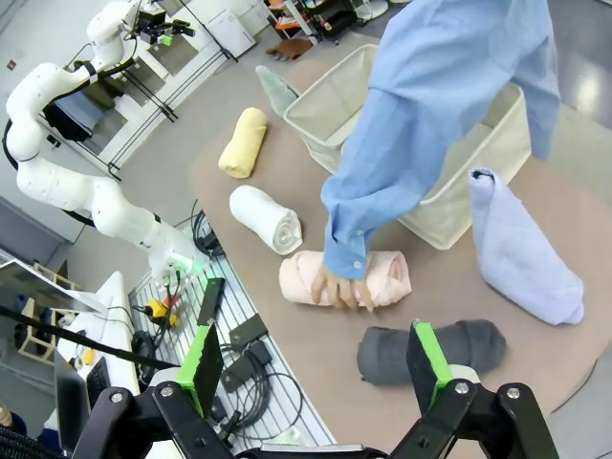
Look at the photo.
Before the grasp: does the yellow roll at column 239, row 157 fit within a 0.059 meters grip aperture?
No.
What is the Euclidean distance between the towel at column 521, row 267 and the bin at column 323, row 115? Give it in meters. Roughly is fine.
0.57 meters.
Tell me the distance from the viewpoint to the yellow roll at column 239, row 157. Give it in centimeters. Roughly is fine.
89 centimeters.
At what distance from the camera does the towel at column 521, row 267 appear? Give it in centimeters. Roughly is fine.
40 centimeters.
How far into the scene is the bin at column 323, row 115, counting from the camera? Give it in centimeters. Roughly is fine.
80 centimeters.
